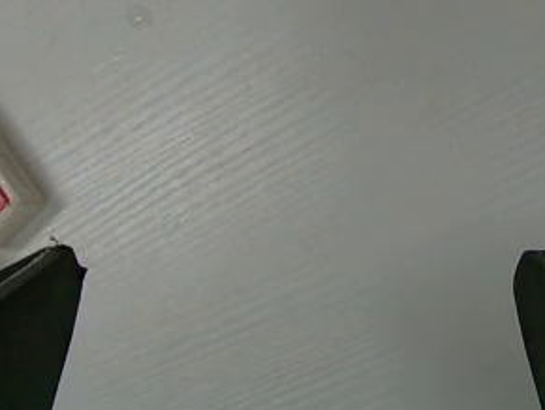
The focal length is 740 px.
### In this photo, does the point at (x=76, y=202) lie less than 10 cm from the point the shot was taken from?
no

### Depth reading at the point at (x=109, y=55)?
About 29.3 cm.

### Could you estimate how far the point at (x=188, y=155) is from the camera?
28.3 cm or so.

